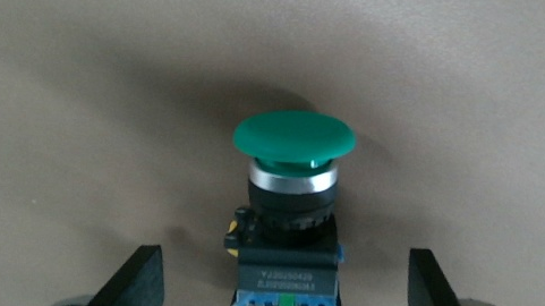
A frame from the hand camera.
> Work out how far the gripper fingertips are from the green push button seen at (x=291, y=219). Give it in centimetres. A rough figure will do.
4 cm.
